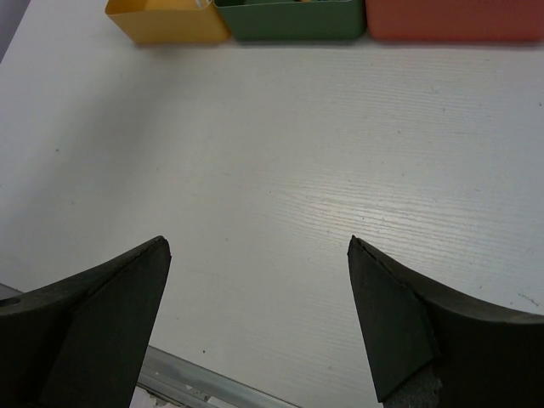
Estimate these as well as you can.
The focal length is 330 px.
* **the point at column 66, row 32 z-depth (mm):** 593
* **real distance the point at column 8, row 265 to the point at column 66, row 32 (mm):** 417
* **direct distance the point at column 495, row 161–the point at column 155, row 103 (mm):** 420
* **the point at column 529, row 77 depth from viewpoint (mm):** 319
